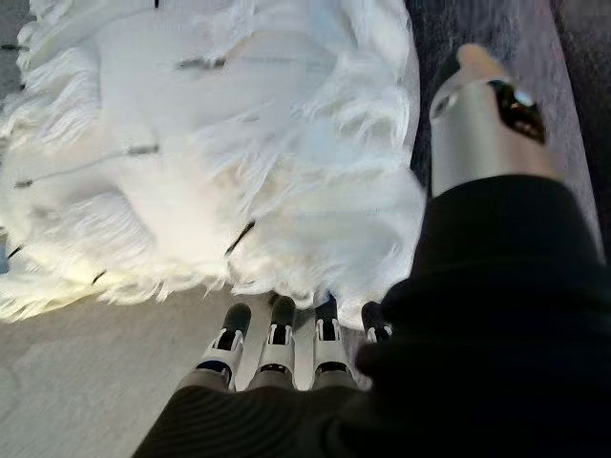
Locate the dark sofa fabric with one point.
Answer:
(458, 28)

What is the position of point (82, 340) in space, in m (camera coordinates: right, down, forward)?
(-0.224, 0.111, 0.301)

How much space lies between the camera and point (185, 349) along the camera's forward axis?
14.33 inches

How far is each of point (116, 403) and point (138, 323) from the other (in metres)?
0.082

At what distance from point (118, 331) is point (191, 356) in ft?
0.297

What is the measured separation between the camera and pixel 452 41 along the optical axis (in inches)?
7.34

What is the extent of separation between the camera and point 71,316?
297mm

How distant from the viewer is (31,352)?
0.273 m

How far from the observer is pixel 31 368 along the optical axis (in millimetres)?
271

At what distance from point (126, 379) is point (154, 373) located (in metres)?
0.029

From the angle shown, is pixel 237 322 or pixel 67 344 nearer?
pixel 237 322

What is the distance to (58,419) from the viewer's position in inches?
10.97

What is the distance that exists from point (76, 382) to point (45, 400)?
2.7 cm

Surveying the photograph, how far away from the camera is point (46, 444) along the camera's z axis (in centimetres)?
26.9

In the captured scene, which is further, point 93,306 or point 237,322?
point 93,306

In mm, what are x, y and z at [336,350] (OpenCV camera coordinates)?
(14, 44, 108)

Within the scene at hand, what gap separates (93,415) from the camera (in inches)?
11.70
